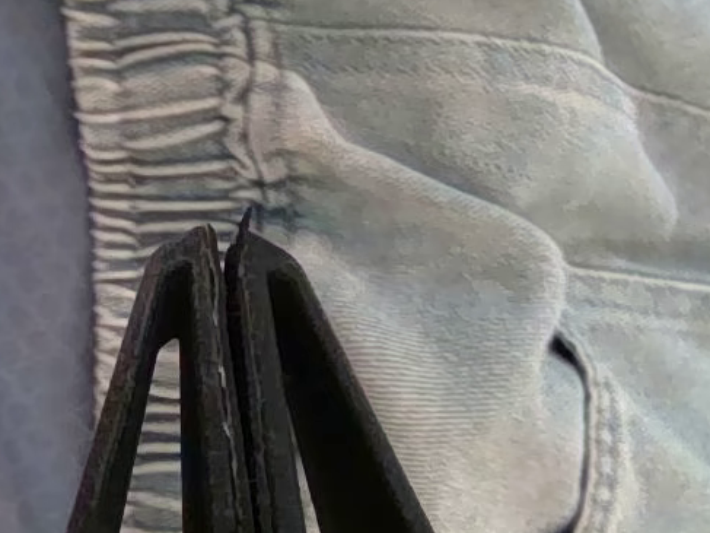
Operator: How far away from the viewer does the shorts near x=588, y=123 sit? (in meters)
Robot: Depth: 0.248m.
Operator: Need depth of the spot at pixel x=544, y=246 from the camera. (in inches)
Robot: I'd say 9.1in.
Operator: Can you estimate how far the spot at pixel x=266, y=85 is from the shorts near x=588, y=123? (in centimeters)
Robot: I'd say 7.9cm.
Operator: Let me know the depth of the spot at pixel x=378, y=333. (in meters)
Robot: The spot at pixel x=378, y=333 sits about 0.215m away.
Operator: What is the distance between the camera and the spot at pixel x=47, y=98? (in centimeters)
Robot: Somewhere near 22.8cm.
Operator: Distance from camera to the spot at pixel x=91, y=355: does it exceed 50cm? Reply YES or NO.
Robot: NO
